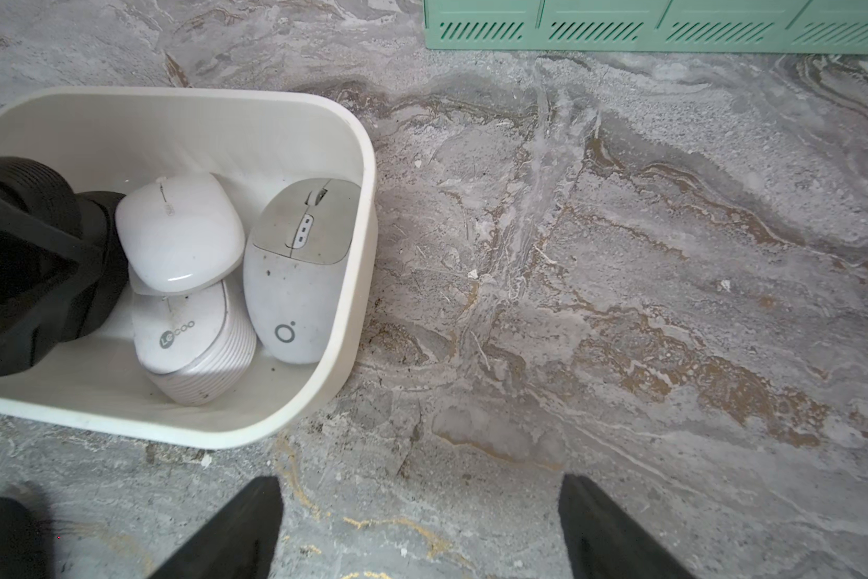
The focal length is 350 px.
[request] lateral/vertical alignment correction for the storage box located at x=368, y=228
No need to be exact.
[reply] Left 3 centimetres, then up 4 centimetres.
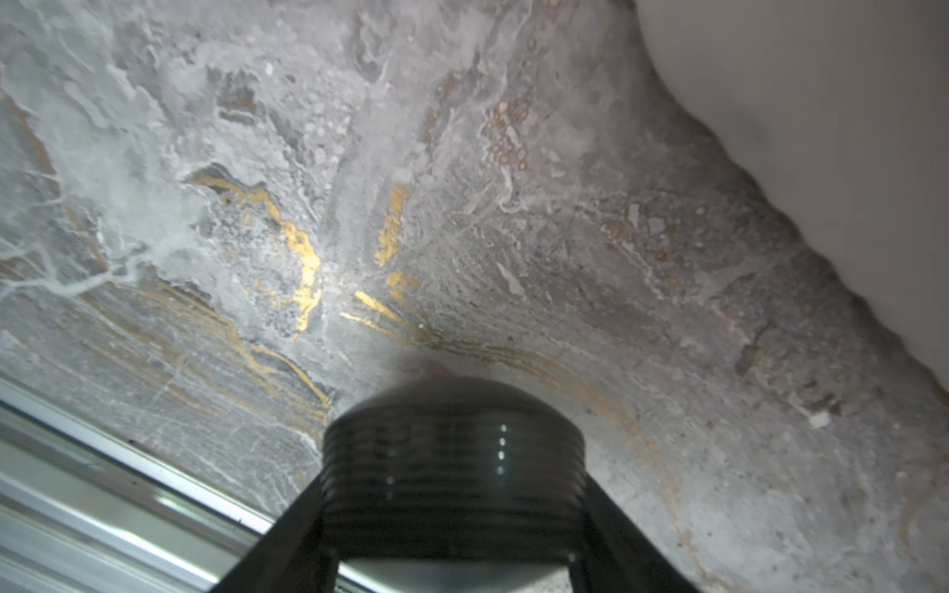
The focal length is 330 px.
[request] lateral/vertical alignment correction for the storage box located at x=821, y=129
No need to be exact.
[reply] Right 9 centimetres, then up 8 centimetres.
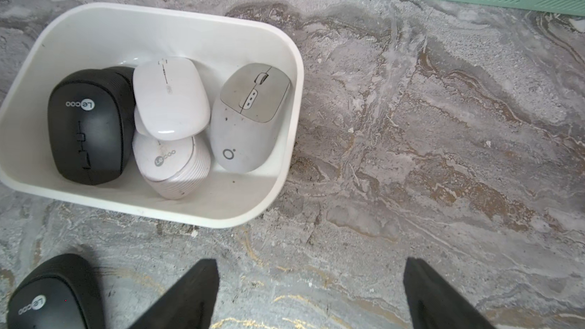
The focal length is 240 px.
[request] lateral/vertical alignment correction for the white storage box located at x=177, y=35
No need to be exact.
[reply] Left 14 centimetres, then up 6 centimetres.
